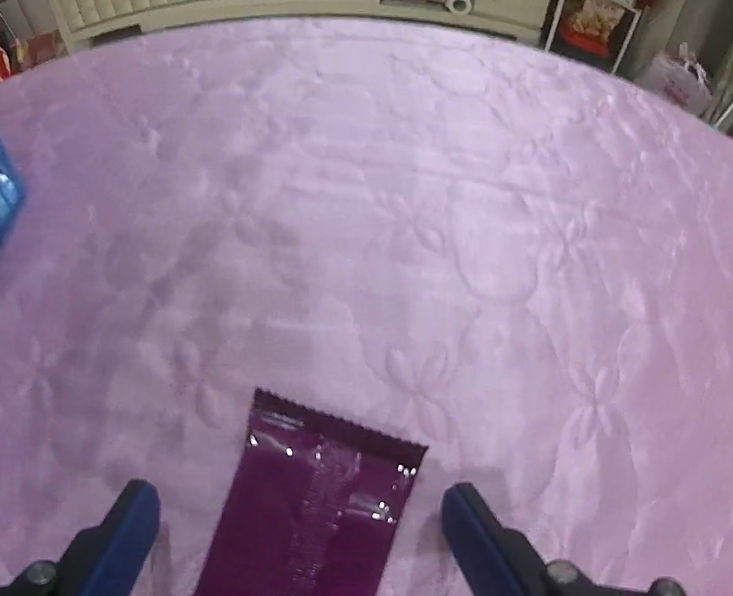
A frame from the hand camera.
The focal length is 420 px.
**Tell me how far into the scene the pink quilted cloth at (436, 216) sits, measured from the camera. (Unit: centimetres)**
15.5 cm

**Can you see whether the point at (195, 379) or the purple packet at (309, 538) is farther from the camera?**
The point at (195, 379)

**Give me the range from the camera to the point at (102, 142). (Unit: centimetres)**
17.2 cm

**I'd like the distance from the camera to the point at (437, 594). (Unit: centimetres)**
8.8 cm

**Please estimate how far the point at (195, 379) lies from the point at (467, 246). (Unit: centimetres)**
10.3 cm

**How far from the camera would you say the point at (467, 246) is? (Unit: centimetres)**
14.9 cm

